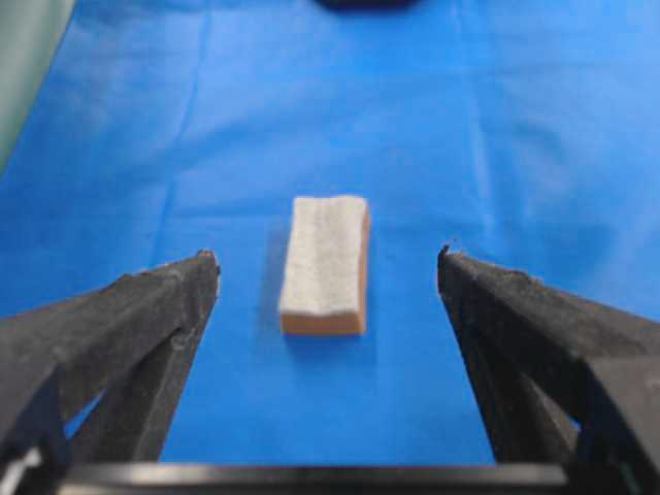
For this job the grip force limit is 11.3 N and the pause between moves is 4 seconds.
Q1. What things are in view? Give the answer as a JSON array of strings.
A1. ["block with a pale top and orange-brown sides", "creased blue covering", "two dark gripper fingers", "pale green object at the upper left edge", "dark object at the top edge"]

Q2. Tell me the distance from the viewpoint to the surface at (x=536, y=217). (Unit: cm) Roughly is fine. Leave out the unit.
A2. 50

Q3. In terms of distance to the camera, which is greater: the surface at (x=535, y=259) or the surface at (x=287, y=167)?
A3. surface at (x=287, y=167)

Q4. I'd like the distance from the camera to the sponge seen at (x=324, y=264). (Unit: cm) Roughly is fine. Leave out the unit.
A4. 46

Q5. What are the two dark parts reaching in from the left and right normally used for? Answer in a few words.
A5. Gripping and holding objects

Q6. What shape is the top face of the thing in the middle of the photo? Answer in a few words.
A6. Roughly rectangular

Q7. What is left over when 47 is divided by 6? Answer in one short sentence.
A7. The remainder is 5.

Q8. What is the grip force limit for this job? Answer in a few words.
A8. 11.3 N

